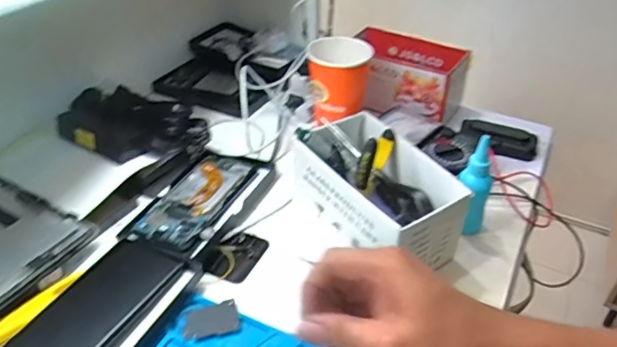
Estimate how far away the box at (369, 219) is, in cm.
53.1
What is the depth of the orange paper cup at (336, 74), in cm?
68.1
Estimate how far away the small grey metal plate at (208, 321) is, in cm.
45.4
